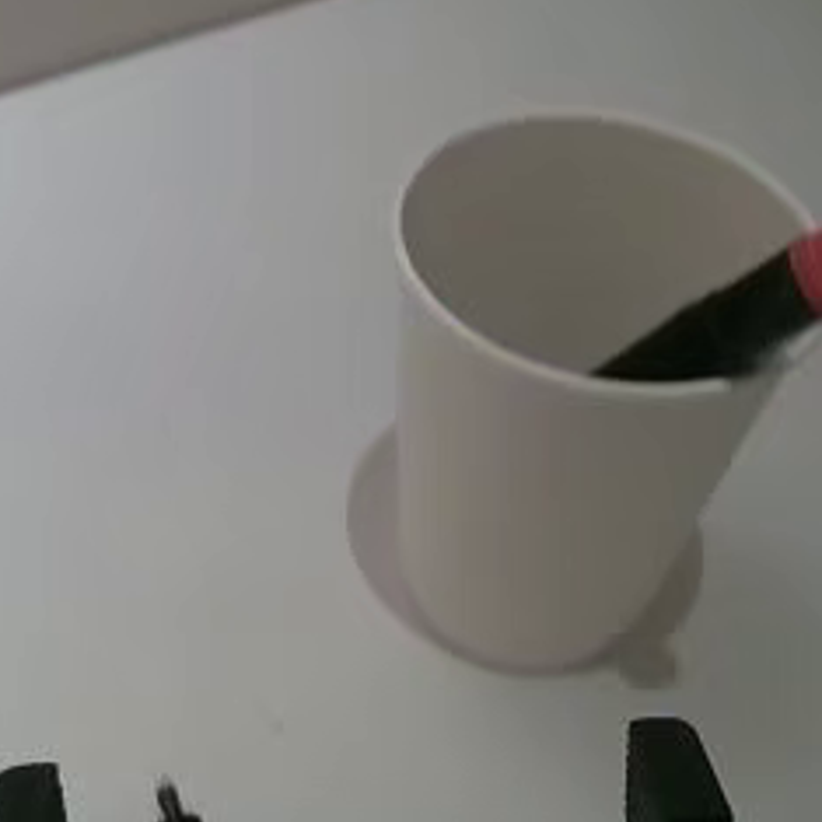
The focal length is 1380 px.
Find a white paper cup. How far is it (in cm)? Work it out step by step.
Location: (550, 232)
Opposite edges: (603, 117), (603, 648)
Apparent size = 648 - 117 = 531 px
Actual size: about 12.2 cm
Depth = focal length * actual size / apparent size = 1380 * 12.2 / 531 = 31.7 cm
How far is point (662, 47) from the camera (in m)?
0.546
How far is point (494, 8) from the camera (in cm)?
56.0
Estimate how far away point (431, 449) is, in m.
0.285
